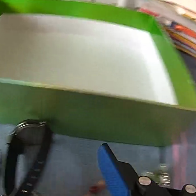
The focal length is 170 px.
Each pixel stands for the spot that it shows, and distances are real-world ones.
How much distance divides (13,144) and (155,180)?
151 mm

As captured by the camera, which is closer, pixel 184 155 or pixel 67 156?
pixel 67 156

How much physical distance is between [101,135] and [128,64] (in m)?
0.147

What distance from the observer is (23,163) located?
0.489 feet

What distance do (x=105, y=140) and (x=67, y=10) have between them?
216mm

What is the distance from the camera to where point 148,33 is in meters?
0.288

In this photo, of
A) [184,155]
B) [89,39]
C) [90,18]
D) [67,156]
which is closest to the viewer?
[67,156]

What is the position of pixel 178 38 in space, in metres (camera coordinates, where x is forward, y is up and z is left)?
(0.329, 0.124, -0.180)

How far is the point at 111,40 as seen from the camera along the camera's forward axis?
30.7cm

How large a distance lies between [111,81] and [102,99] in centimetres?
11.9

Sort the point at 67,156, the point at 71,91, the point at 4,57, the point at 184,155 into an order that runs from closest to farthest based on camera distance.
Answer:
the point at 71,91 → the point at 67,156 → the point at 184,155 → the point at 4,57

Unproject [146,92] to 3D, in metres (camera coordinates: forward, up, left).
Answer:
(0.246, 0.007, -0.073)

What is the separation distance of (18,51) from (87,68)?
0.113m

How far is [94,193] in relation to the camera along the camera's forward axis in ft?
0.482

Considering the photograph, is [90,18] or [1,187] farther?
[90,18]

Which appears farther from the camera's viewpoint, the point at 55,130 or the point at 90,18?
the point at 90,18

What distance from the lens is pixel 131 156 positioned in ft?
0.591

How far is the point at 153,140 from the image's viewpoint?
181mm

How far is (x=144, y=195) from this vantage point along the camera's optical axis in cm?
7.0

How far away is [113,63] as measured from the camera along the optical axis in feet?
0.892

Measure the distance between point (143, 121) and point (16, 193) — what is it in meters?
0.120

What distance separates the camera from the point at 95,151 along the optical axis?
17.6cm

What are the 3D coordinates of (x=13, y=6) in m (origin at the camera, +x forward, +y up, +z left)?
(0.246, 0.164, 0.136)
